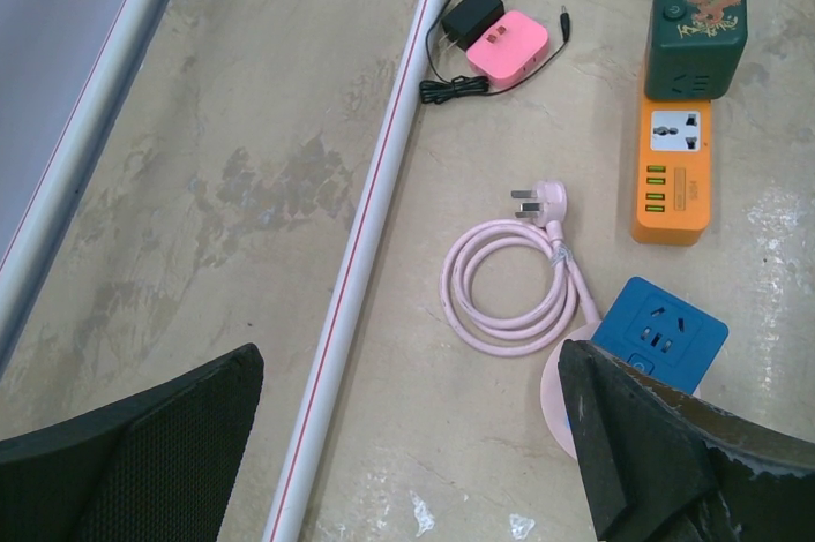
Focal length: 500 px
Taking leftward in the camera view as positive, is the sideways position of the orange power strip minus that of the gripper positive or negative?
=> Negative.
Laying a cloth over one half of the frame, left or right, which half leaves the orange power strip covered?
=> Right.
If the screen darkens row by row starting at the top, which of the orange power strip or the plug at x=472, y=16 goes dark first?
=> The plug.
